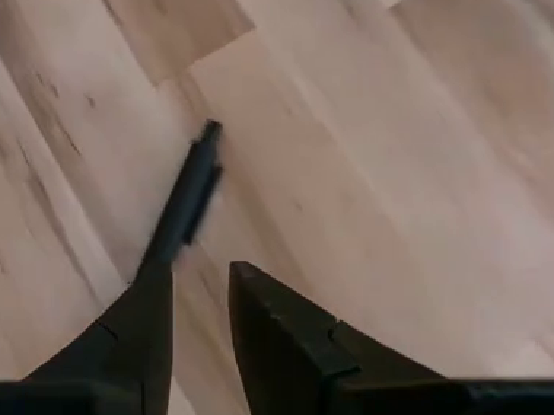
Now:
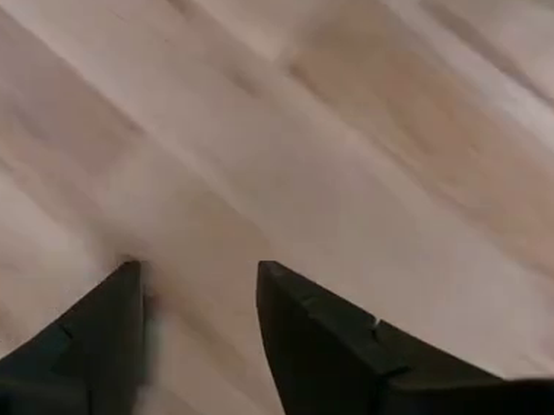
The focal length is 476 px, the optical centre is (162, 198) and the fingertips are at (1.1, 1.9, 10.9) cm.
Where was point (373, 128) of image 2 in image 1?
[460, 86]
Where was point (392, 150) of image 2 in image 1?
[469, 105]
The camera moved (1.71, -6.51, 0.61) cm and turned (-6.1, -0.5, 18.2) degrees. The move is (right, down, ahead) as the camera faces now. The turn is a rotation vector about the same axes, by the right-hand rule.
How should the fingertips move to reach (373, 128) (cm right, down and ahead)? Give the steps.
Match in image 1: (460, 86)
Lens distortion: small
Without the rotation = (460, 86) rotated by (6.1, 0.5, -18.2) degrees = (418, -63)
Shift in y = -63 - 128 = -191 px
Pixels from centre = -63 - 198 = -261 px
Depth = (focal length * move down - pixels from centre * move ahead) / shift = (476 * (-6.51) - (-261) * 0.61) / (-191) = (-3098.76 - (-159.21)) / (-191) = -2939.55 / (-191) = 15.4 cm
Right of the camera = (x - centre x) * depth / focal length = (373 - 162) * 15.4 / 476 = 6.8 cm
Down from the camera = (y - centre y) * depth / focal length = (128 - 198) * 15.4 / 476 = -2.3 cm
From the fingertips = (right, down, depth) - fingertips = (6.8, -2.3, 15.4) - (1.1, 1.9, 10.9) = (5.7, -4.2, 4.5) cm
Is that point where the fingertips would close? no
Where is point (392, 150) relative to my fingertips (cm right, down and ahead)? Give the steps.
Match in image 1: (469, 105)
Lens distortion: small
Without the rotation = (469, 105) rotated by (6.1, 0.5, -18.2) degrees = (432, -46)
Shift in y = -46 - 150 = -196 px
Pixels from centre = -46 - 198 = -244 px
Depth = (focal length * move down - pixels from centre * move ahead) / shift = (476 * (-6.51) - (-244) * 0.61) / (-196) = (-3098.76 - (-148.84)) / (-196) = -2949.92 / (-196) = 15.1 cm
Right of the camera = (x - centre x) * depth / focal length = (392 - 162) * 15.1 / 476 = 7.3 cm
Down from the camera = (y - centre y) * depth / focal length = (150 - 198) * 15.1 / 476 = -1.5 cm
From the fingertips = (right, down, depth) - fingertips = (7.3, -1.5, 15.1) - (1.1, 1.9, 10.9) = (6.2, -3.4, 4.2) cm
Is that point where the fingertips would close? no
